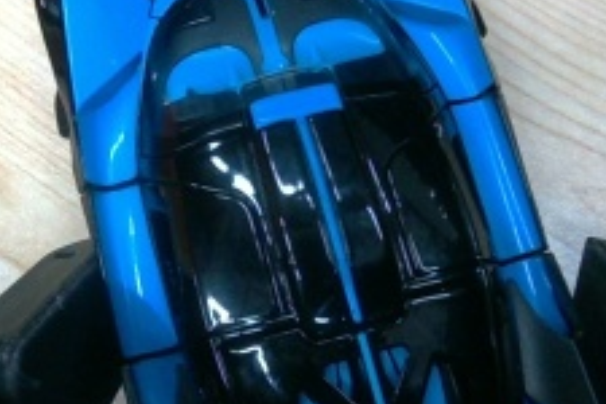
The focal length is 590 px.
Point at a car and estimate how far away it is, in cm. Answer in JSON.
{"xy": [359, 394], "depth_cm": 6.4}
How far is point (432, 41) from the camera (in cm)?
8.3
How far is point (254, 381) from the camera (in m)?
0.07
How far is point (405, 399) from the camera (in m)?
0.07
